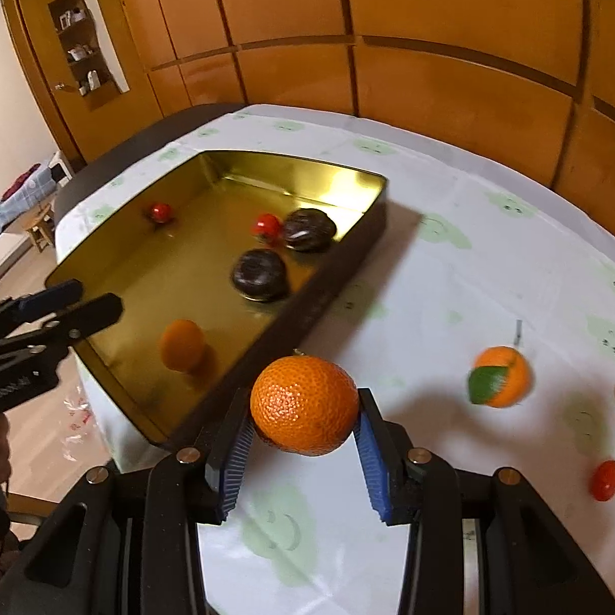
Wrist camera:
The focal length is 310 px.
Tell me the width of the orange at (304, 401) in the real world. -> About 37 millimeters across.
